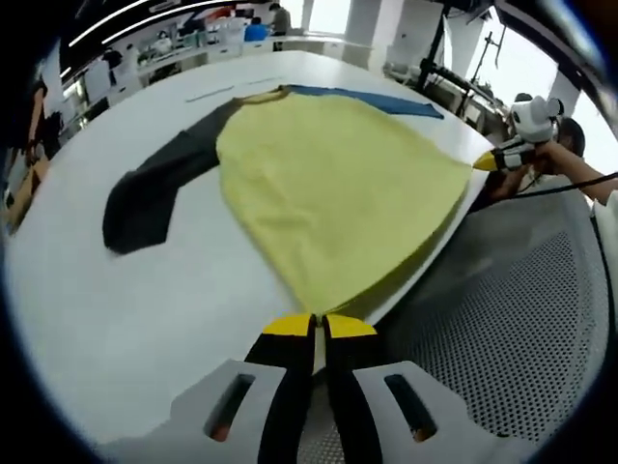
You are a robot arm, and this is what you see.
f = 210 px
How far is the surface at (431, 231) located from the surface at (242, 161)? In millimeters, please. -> Estimated: 228 mm.
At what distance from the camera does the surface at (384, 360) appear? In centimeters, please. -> Its depth is about 6.4 cm.
